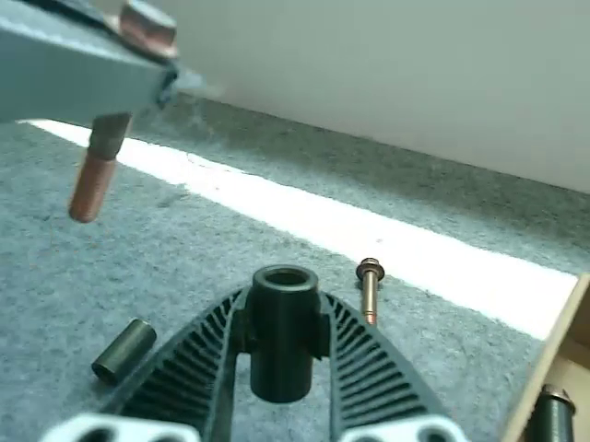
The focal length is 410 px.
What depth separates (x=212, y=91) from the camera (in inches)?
22.30

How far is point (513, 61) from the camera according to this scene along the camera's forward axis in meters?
0.381

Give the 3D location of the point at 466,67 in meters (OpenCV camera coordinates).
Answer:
(0.155, -0.148, 0.402)

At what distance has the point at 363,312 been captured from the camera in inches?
10.42

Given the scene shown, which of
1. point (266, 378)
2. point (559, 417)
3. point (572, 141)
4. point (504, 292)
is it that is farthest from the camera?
point (572, 141)

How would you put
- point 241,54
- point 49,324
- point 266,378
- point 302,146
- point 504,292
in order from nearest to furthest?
point 266,378, point 49,324, point 504,292, point 302,146, point 241,54

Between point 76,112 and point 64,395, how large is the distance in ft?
0.643

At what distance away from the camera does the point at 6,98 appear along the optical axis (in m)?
0.072

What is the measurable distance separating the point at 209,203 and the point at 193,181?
0.135 ft

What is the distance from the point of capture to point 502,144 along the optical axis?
421mm

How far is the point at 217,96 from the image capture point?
566 millimetres

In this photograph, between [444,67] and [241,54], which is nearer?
[444,67]

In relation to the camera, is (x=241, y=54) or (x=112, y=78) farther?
(x=241, y=54)

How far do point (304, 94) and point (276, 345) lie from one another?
1.436 feet

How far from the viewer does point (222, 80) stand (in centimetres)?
55.0

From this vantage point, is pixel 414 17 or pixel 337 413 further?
pixel 414 17

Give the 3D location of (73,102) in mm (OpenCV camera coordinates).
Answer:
(-47, -24, 83)

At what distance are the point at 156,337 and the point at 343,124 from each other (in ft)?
1.110

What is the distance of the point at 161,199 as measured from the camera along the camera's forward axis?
372mm

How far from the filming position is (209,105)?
1.810 ft

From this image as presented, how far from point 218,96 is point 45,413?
0.444 meters

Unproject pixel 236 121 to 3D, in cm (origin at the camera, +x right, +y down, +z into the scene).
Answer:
(-8.6, -12.5, 51.6)

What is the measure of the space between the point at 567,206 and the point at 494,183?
66mm
